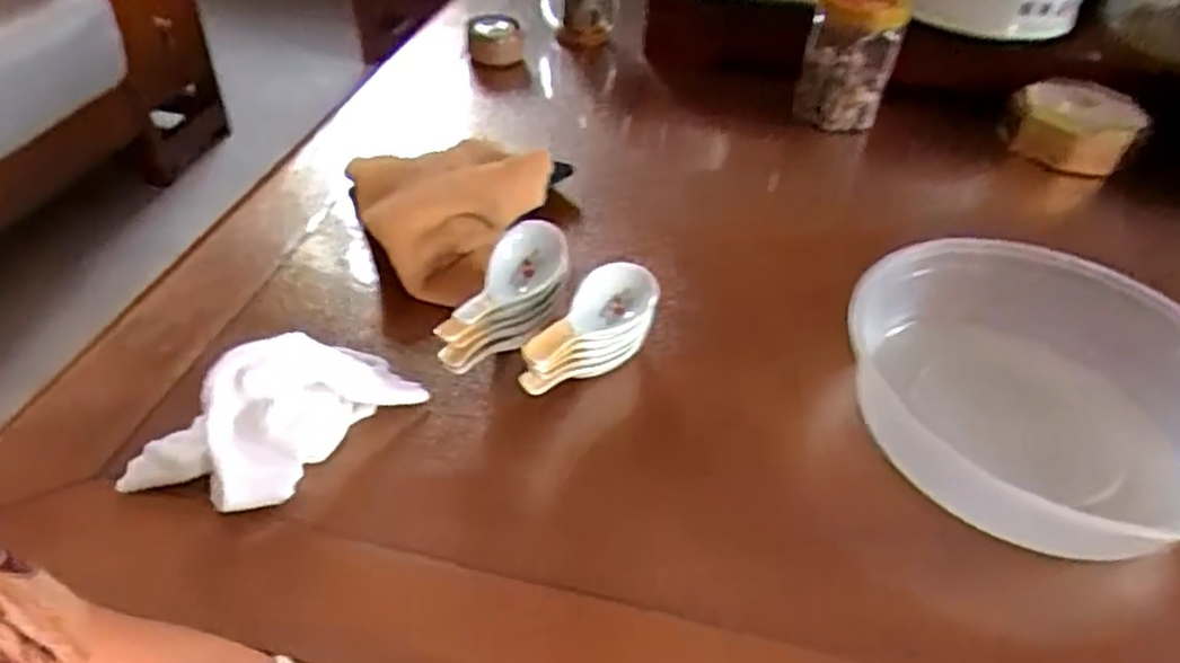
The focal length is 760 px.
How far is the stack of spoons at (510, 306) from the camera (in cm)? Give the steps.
Edge pixels: (561, 229), (455, 374)
Physical size ≈ 11.7 cm
Size in the image = √((561 − 455)² + (374 − 229)²) = 180 px
Depth = focal length × physical size ÷ size in the image = 760 × 11.7 ÷ 180 = 49.4 cm
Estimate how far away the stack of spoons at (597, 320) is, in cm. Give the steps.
Edge pixels: (647, 268), (533, 395)
Physical size ≈ 10.8 cm
Size in the image = √((647 − 533)² + (395 − 268)²) = 171 px
Depth = focal length × physical size ÷ size in the image = 760 × 10.8 ÷ 171 = 48.0 cm
